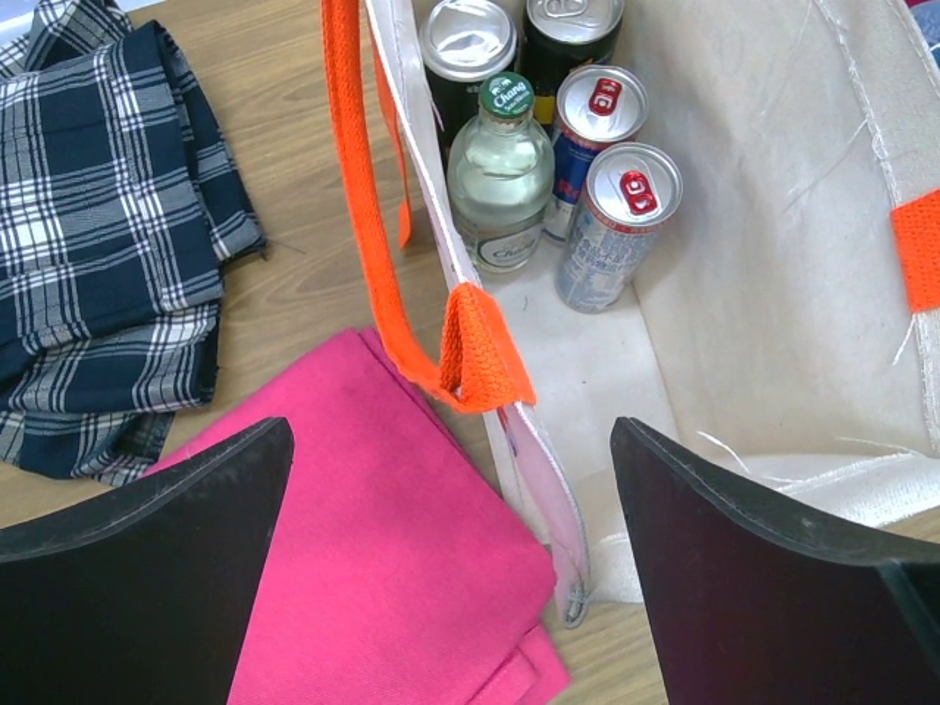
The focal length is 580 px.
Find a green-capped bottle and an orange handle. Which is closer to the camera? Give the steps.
Green-capped bottle: pixel (501, 169), depth ≈ 31.5 cm
Orange handle: pixel (481, 375), depth ≈ 16.4 cm
Comparison: 16.4 < 31.5
Closer to the camera: orange handle
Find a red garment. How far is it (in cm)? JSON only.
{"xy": [406, 588], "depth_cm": 35.8}
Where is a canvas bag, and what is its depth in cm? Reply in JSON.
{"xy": [771, 337], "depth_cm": 27.7}
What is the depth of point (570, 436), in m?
0.404
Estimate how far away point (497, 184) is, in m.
0.322
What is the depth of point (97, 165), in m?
0.411
